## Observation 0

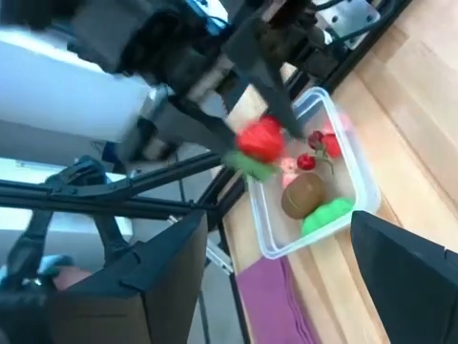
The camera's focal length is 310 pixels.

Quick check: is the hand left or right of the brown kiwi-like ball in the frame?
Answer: left
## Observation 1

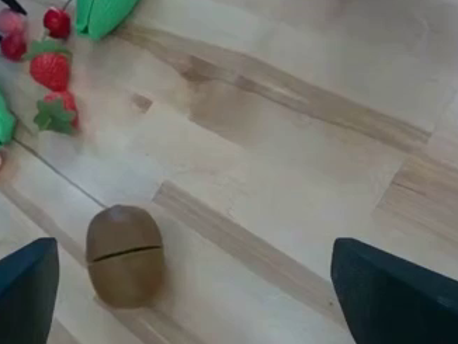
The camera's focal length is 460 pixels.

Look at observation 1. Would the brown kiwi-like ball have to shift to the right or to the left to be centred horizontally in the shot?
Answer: right
